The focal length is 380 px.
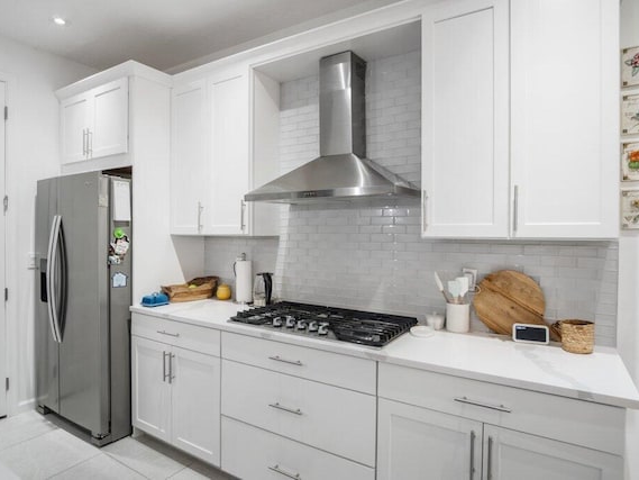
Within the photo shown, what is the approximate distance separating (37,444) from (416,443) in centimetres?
263

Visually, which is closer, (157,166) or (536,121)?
(536,121)

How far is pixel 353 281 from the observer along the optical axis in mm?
2548

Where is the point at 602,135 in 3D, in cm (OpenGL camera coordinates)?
(117, 43, -159)

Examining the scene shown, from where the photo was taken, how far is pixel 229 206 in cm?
269

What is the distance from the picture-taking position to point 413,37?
7.13 feet

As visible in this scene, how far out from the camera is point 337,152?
7.72ft

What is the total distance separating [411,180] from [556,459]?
154cm

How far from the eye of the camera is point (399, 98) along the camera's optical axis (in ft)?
7.83

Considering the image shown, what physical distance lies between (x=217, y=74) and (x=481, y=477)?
2.80 m

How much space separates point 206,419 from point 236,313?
2.16ft

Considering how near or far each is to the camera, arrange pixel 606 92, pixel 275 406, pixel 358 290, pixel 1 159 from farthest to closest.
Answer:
pixel 1 159 → pixel 358 290 → pixel 275 406 → pixel 606 92

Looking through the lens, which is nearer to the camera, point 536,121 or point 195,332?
point 536,121

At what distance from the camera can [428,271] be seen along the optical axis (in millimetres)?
2288

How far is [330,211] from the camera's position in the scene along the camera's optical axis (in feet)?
8.66

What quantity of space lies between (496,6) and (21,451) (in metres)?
3.84

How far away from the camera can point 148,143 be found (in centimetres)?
283

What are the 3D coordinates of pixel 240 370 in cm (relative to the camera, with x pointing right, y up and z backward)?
(-44, -73, -215)

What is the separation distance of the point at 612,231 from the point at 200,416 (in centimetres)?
235

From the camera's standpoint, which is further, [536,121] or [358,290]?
[358,290]

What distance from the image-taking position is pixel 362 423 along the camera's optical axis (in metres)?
1.75

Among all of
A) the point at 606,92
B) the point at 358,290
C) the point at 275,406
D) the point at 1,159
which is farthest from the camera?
the point at 1,159

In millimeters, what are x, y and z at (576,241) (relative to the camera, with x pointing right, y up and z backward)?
(1252, -6, -1871)
